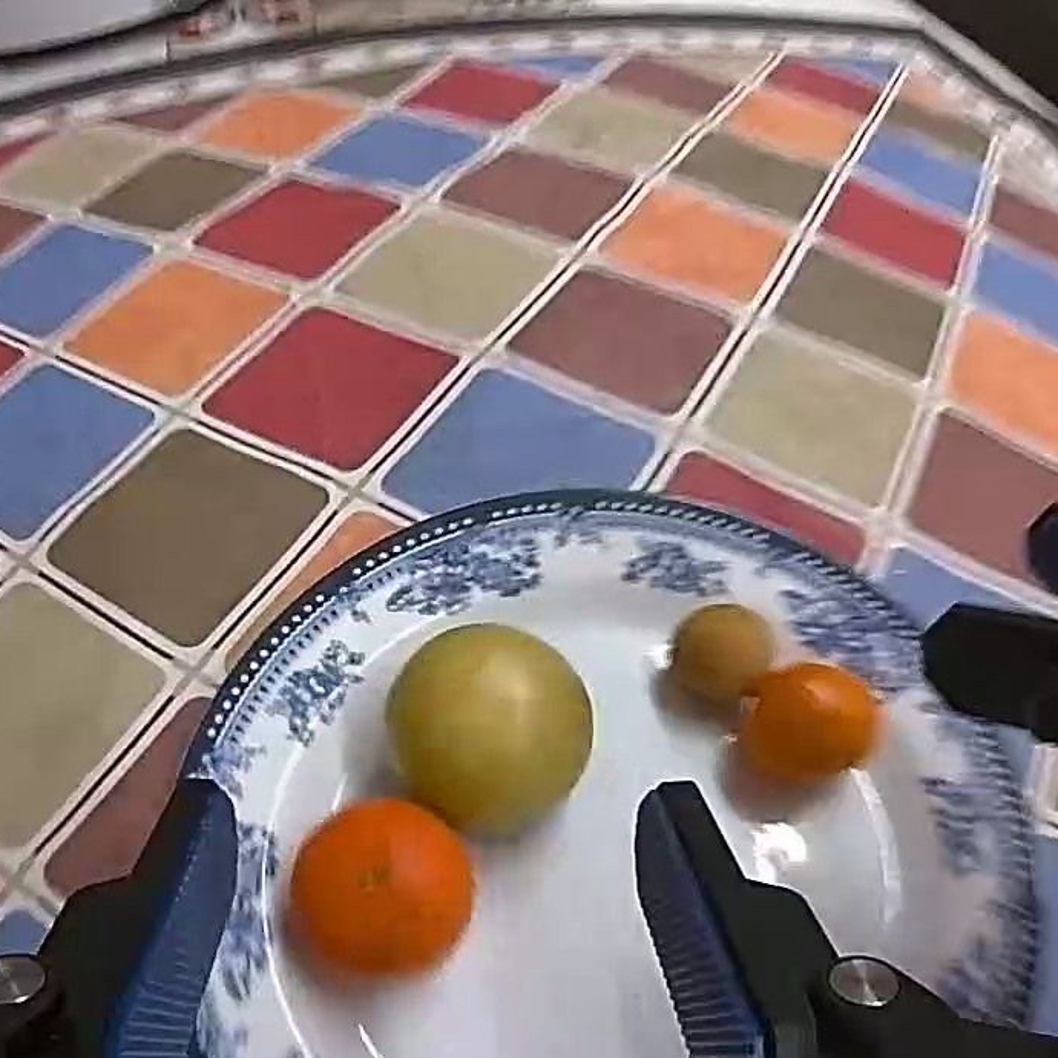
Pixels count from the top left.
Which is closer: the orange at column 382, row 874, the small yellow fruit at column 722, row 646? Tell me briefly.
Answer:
The orange is nearer.
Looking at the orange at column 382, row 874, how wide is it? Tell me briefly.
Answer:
Roughly 39 millimeters.
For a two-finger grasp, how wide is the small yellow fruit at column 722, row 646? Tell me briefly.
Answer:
My estimate is 27 millimeters.
